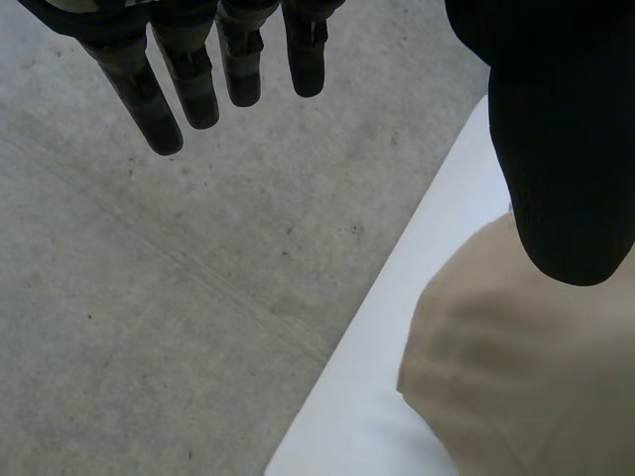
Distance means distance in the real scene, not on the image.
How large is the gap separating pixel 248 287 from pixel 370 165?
31.8 cm

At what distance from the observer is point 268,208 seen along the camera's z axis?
63.8cm

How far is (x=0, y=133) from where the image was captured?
540 millimetres

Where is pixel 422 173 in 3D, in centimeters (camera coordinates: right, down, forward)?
(20.1, -13.3, 75.4)

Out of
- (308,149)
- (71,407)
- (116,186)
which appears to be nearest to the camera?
(71,407)

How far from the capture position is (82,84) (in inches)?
23.27

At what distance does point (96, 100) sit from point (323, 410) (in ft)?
1.845

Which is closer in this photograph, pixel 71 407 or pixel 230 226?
pixel 71 407

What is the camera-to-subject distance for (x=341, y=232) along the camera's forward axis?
67.0cm

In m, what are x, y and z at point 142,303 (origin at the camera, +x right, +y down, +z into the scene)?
(-0.248, 0.088, 0.545)

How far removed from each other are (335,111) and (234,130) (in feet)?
0.642

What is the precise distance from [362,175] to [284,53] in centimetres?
27.1

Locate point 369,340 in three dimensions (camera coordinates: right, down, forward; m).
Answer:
(0.067, 0.131, 0.512)

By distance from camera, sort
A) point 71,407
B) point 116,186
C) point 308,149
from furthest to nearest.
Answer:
point 308,149
point 116,186
point 71,407

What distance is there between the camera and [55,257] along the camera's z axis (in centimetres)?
52.5

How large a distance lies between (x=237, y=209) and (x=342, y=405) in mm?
334

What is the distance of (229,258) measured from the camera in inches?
23.59

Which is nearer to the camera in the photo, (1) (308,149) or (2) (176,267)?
(2) (176,267)

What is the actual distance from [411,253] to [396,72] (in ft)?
1.367

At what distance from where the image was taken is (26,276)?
509mm

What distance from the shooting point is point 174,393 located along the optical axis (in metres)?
0.531

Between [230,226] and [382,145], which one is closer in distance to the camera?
[230,226]

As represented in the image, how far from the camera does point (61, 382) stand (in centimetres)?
49.3
